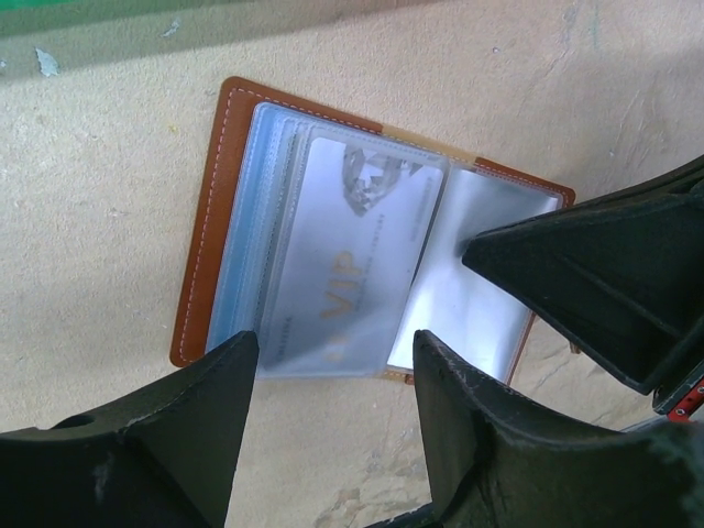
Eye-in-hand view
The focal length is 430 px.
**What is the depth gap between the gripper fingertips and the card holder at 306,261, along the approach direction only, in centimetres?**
2.3

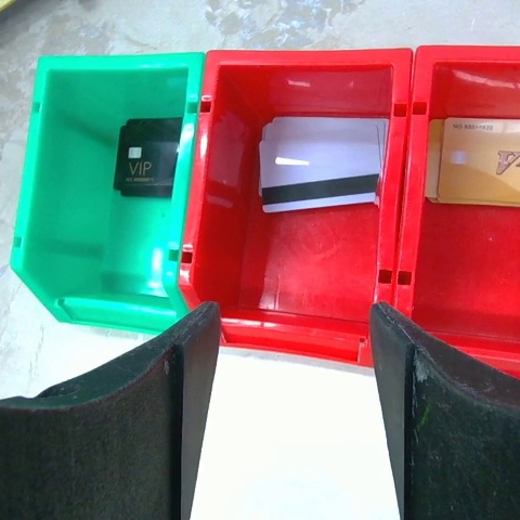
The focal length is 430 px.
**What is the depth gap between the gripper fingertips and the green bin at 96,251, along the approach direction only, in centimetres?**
13.7

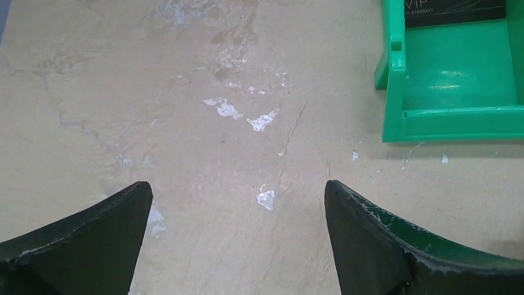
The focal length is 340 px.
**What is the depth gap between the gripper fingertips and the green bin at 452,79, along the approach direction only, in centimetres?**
13.8

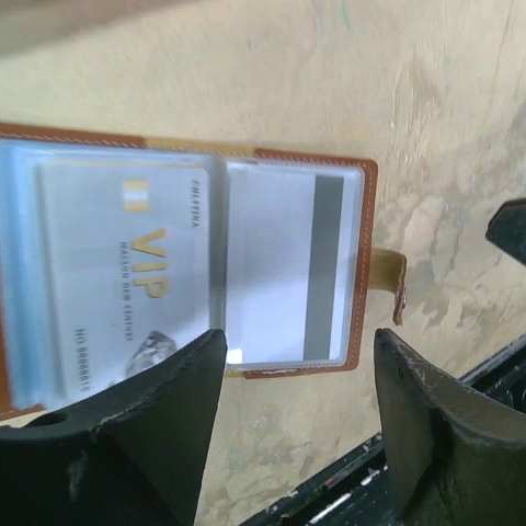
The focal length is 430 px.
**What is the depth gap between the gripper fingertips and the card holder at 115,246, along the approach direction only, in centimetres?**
2.6

